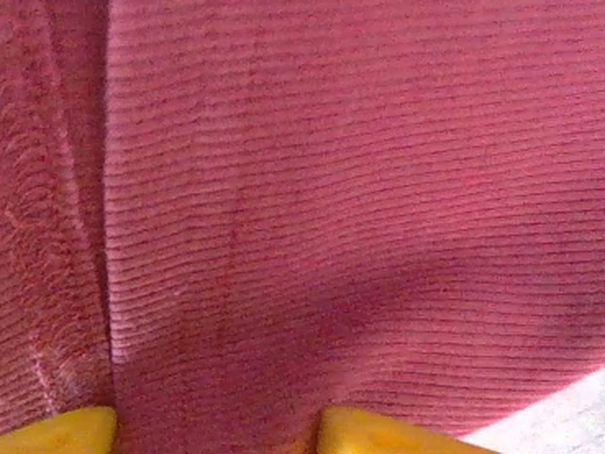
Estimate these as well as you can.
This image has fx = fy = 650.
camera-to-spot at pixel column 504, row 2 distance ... 8.3 cm
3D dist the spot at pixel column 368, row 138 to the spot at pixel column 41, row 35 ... 4.2 cm
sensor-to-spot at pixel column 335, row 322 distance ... 9.9 cm
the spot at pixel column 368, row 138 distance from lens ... 8.5 cm
